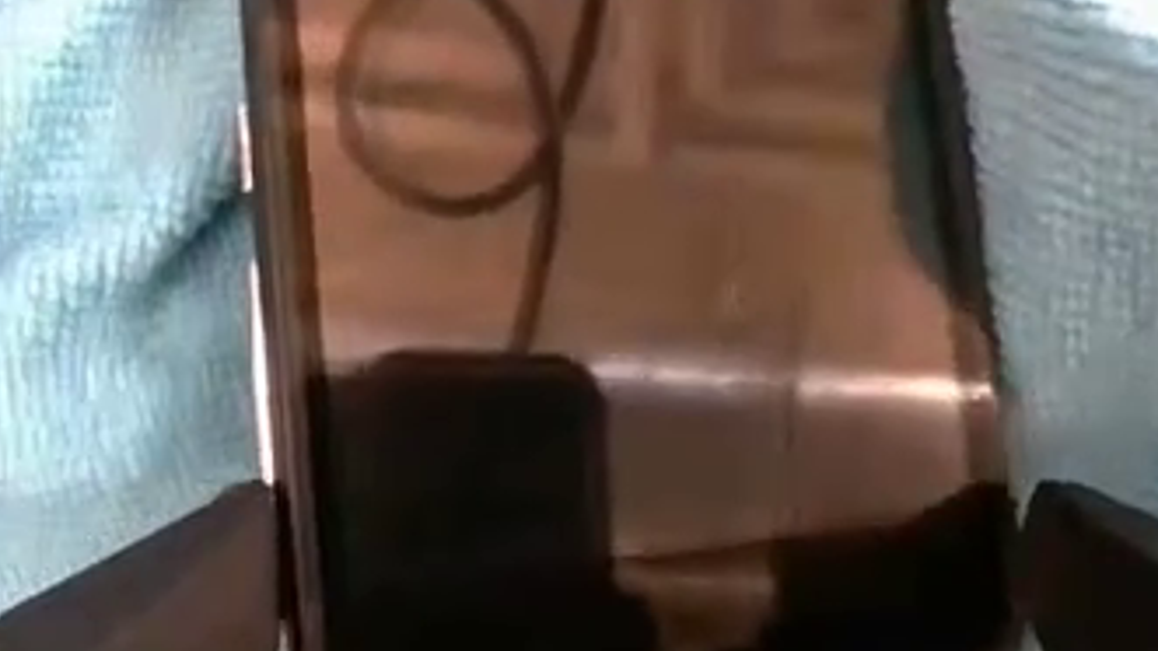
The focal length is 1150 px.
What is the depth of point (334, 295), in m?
0.106
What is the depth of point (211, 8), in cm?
12.1
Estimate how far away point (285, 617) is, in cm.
10.3
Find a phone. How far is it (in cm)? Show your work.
Position in the image: (631, 404)
Opposite edges: (261, 248), (968, 178)
Size in pixels = sqrt((968 - 261)^2 + (248 - 178)^2) = 710 px
Physical size: about 7.1 cm
Distance from the camera = focal length * physical size / size in pixels = 1150 * 7.1 / 710 = 11.5 cm
